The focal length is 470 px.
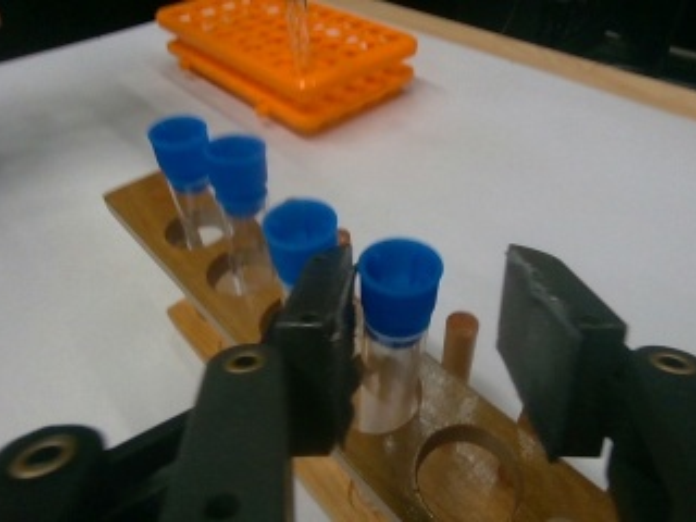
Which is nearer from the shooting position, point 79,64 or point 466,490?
point 466,490

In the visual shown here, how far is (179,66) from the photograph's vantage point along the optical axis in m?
0.466

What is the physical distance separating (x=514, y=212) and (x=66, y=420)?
26.1cm

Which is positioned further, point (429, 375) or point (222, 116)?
point (222, 116)

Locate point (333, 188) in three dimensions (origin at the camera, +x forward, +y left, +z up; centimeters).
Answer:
(32.3, 0.9, 5.0)

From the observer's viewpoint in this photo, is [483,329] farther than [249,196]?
Yes

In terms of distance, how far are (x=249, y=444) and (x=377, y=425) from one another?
0.198 ft

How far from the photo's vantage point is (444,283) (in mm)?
253

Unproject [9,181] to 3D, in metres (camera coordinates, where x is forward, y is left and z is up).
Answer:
(0.361, 0.246, 0.058)

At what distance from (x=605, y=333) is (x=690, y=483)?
23mm

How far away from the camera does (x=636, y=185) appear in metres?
0.298

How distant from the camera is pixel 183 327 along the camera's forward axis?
0.231 metres

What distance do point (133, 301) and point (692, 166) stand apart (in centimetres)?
36.7

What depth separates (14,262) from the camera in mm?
297

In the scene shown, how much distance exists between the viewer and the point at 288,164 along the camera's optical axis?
347 millimetres

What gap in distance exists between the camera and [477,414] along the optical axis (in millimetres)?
112

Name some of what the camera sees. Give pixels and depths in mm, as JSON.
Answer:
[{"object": "short wooden peg", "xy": [457, 338], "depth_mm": 142}]

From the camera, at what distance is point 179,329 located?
0.231 m
